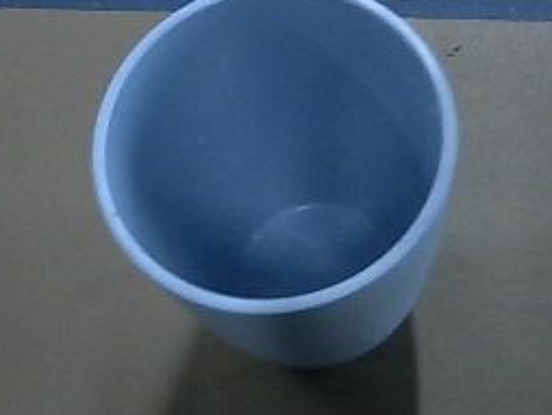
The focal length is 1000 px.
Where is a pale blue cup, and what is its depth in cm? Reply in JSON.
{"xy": [274, 131], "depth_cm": 28.3}
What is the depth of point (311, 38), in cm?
24.6
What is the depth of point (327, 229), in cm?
31.2
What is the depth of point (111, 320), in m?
0.314
